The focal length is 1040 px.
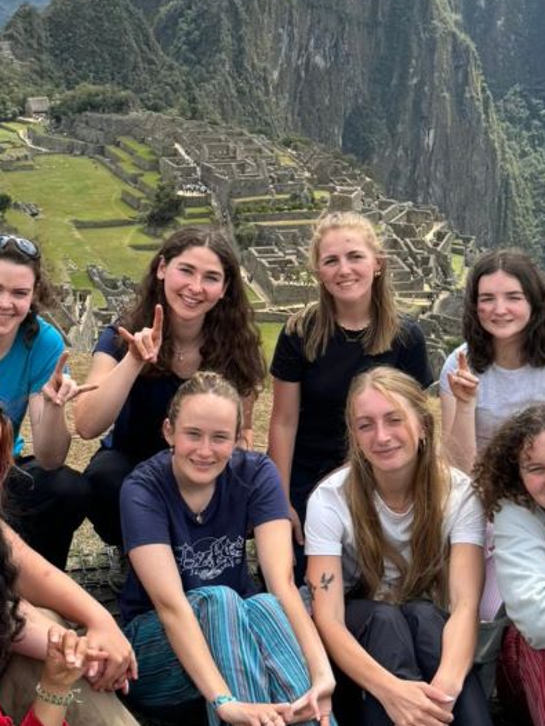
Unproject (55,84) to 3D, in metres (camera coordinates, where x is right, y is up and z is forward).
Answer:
(-11.12, 14.27, 52.53)

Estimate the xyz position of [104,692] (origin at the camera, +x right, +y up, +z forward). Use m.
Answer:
(-0.40, -0.77, 2.43)

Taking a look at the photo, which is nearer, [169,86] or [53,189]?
[53,189]

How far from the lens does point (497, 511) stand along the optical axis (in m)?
2.72

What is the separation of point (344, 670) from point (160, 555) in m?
0.54

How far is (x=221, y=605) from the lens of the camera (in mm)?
2585

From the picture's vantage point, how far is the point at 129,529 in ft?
8.87

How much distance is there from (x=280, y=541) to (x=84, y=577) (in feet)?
3.91

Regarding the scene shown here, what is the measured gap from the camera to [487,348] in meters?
3.51

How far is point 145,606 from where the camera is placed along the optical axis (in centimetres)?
285

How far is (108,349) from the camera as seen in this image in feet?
10.9

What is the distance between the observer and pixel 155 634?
8.89 ft

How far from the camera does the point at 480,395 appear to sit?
352 cm

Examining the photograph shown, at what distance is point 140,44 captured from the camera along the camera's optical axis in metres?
60.8

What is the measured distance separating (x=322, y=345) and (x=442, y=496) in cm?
86

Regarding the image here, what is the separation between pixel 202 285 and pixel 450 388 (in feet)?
2.78

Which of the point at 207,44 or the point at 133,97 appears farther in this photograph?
the point at 207,44

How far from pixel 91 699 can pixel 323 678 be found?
0.56 metres

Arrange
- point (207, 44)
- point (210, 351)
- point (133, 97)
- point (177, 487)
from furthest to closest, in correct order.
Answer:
point (207, 44) → point (133, 97) → point (210, 351) → point (177, 487)

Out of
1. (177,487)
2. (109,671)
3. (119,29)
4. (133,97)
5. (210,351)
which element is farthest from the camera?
(119,29)

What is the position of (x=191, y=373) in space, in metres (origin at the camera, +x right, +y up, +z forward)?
(-0.27, -0.03, 3.36)

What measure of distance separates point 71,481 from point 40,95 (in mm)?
45357
